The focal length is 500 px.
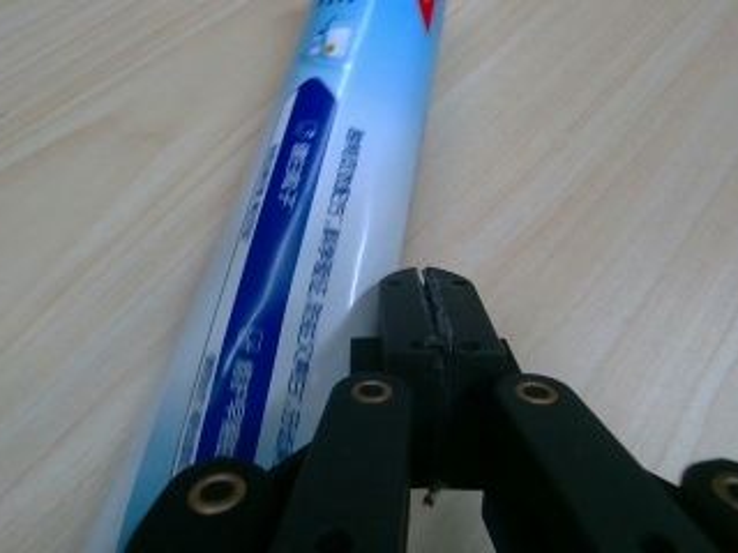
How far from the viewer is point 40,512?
10.9cm

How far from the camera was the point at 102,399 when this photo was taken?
0.119 metres

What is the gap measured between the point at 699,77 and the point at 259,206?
0.152m

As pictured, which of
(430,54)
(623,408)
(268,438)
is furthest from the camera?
(430,54)

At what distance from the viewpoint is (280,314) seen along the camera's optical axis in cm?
11.4

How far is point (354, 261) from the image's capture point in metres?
0.113

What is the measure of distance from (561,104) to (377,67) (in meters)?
0.063

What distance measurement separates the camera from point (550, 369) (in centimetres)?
12.5

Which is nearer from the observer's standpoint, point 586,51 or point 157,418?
point 157,418

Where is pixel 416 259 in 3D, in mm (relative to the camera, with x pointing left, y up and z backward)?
(-13, 5, -136)

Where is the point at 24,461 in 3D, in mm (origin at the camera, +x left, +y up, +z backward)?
(77, -42, -113)

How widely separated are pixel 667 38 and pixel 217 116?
0.155m

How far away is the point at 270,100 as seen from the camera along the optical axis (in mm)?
155

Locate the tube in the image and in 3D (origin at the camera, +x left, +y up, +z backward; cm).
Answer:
[294,277], at (1.7, 0.0, -11.6)

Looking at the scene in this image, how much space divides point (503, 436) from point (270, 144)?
3.82 inches

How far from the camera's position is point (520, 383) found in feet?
0.241

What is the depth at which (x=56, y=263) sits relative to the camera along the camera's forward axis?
13.1 cm
